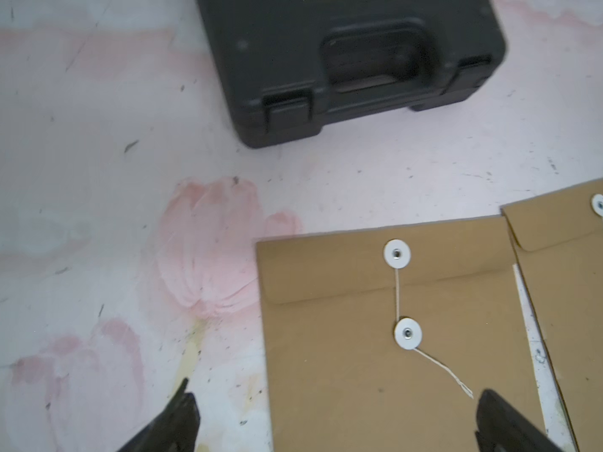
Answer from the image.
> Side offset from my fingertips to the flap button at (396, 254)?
Around 2.1 inches to the right.
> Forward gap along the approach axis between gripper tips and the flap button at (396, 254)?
Looks like 6.4 inches.
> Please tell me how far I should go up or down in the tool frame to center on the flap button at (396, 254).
Move 1.3 inches down.
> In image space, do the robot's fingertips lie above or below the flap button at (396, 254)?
In the picture, the robot's fingertips are below the flap button at (396, 254).
